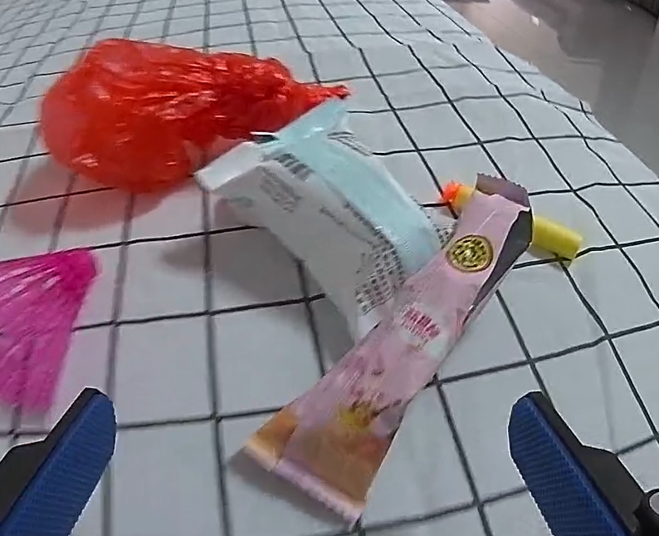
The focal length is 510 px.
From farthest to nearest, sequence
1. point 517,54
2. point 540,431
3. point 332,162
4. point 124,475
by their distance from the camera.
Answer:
1. point 517,54
2. point 332,162
3. point 124,475
4. point 540,431

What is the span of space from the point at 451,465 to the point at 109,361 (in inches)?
5.04

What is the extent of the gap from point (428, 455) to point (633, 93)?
252.7cm

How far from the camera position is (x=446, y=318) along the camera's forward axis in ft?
0.48

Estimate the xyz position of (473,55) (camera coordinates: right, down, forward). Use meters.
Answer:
(0.114, -0.166, 0.365)

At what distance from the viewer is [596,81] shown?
2.07 meters

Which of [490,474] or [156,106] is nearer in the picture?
[490,474]

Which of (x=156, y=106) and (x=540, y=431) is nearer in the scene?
(x=540, y=431)

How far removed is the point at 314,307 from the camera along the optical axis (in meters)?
0.20

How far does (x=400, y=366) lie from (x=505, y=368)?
60 millimetres

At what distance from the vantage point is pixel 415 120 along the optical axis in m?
0.30

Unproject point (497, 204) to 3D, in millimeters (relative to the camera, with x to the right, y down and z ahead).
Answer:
(57, -21, 164)

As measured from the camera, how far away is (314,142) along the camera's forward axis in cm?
19.5

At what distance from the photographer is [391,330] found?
150 mm

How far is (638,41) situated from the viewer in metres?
2.60

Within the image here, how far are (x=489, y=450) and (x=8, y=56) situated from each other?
20.89 inches

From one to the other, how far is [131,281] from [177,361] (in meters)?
0.05

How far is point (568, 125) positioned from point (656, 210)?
8.6 cm

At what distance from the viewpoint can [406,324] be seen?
14.8 centimetres

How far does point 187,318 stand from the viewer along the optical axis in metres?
0.19

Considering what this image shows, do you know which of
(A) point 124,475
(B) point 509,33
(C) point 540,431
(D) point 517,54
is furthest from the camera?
(B) point 509,33

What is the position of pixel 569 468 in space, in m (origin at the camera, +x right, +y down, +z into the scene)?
(0.045, 0.037, 0.082)
